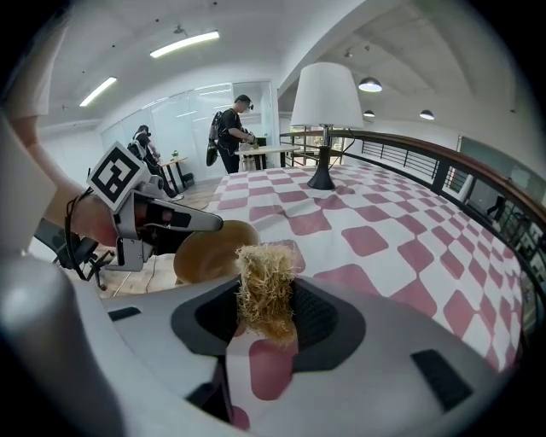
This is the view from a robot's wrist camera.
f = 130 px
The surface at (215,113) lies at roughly 257.3 centimeters from the camera.
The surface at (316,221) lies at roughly 26.7 centimeters from the camera.
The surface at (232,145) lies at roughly 176.2 centimeters from the camera.
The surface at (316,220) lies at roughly 26.9 centimeters from the camera.
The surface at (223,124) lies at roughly 158.4 centimeters from the camera.
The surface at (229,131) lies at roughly 159.6 centimeters from the camera.
